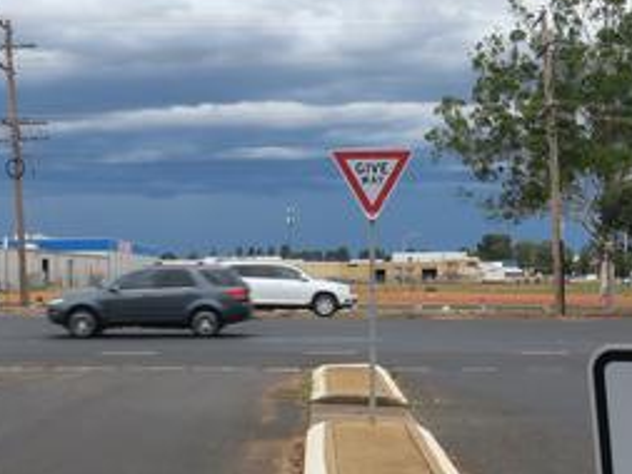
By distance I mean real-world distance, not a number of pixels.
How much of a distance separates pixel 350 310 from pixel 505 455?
31.0m

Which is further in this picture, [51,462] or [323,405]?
[323,405]

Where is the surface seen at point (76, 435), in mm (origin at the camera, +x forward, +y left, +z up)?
(12183, 2244, -1859)

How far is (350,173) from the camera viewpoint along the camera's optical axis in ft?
40.8

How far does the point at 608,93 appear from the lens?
44.3 m

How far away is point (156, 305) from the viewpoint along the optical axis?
93.1ft

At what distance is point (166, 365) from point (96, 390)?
13.8 feet

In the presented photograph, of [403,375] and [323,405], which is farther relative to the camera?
[403,375]

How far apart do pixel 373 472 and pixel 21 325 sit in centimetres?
2598

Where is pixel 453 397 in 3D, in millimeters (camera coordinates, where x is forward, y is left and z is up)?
(16130, -1700, -1994)

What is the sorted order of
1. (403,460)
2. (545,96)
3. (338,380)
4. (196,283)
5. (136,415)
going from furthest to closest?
(545,96), (196,283), (338,380), (136,415), (403,460)

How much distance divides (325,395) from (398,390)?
1.84 meters

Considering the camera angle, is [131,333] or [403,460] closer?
[403,460]

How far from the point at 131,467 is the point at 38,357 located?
40.8 feet

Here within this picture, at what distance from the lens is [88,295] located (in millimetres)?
28326

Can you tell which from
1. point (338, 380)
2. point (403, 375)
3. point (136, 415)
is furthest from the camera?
point (403, 375)

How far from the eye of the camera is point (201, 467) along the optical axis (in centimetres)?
1036

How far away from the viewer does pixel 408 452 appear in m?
10.5

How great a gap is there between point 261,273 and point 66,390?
2456 centimetres

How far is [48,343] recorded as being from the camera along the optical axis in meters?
26.5

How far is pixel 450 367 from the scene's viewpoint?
2085 cm

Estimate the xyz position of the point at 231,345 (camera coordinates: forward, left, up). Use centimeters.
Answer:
(2551, 166, -212)

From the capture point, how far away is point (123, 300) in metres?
28.3
